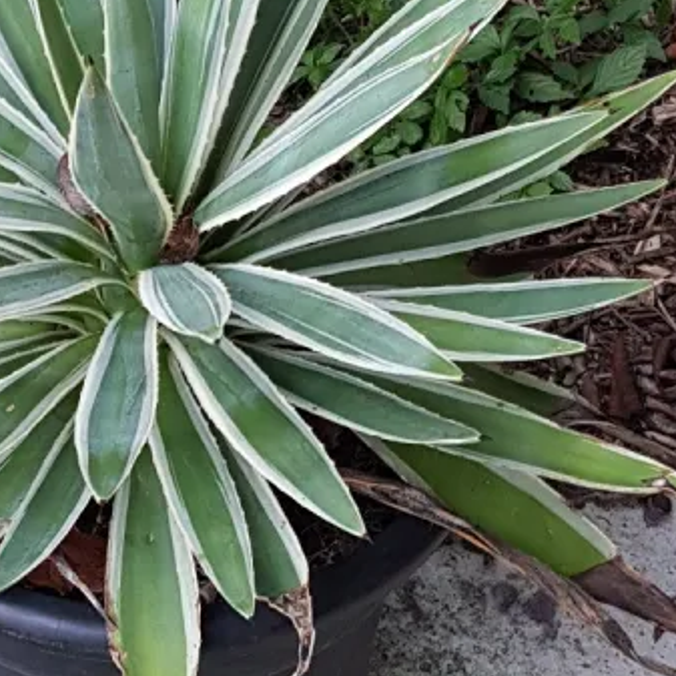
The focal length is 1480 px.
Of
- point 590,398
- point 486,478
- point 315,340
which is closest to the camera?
point 315,340

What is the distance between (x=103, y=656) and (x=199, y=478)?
23 cm

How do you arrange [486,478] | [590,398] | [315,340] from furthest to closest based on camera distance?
1. [590,398]
2. [486,478]
3. [315,340]

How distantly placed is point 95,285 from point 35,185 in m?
0.13

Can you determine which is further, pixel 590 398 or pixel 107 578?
pixel 590 398

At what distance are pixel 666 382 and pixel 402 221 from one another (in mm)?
1097

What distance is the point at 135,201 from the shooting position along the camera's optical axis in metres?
1.42

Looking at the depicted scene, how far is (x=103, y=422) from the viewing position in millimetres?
1439

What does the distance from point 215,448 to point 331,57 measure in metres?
1.28

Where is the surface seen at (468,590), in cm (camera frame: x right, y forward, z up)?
(21, 242, -40)

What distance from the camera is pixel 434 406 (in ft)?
5.50

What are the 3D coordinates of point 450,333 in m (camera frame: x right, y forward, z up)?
(0.12, 1.56, 0.00)

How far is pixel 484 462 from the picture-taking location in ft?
5.55

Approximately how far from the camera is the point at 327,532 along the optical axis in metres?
1.81

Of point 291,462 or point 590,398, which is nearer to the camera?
point 291,462

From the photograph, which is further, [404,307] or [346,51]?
[346,51]

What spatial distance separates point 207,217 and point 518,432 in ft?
1.38

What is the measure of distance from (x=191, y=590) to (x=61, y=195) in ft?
1.43

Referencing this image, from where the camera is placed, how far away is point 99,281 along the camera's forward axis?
5.10ft

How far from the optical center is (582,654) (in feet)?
7.74

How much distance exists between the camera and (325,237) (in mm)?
1640

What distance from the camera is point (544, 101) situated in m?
2.78

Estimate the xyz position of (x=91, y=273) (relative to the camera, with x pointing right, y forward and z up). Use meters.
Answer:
(-0.26, 1.56, 0.07)
